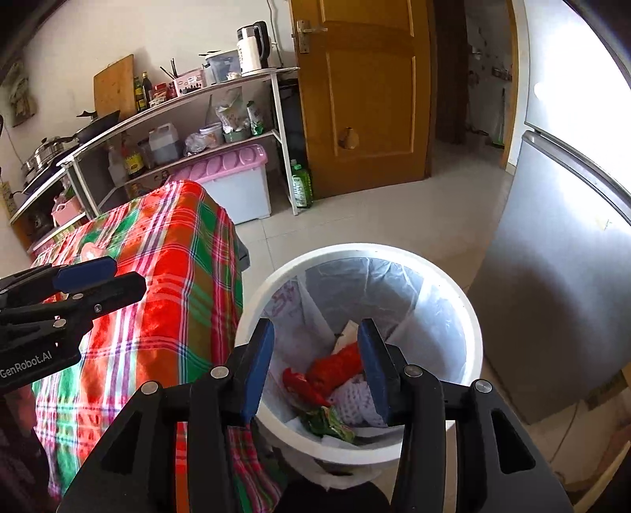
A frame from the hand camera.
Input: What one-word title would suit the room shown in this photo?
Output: Kitchen
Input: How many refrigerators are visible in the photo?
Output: There is one refrigerator visible.
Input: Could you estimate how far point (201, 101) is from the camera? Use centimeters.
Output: 102.9
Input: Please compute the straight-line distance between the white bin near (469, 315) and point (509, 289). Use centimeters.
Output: 40.1
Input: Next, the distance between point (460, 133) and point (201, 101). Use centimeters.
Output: 255.3
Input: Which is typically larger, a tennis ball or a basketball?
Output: A basketball is typically larger than a tennis ball.
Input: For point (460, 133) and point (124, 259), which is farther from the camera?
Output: point (460, 133)
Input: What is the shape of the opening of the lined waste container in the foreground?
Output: The opening of the container is round.
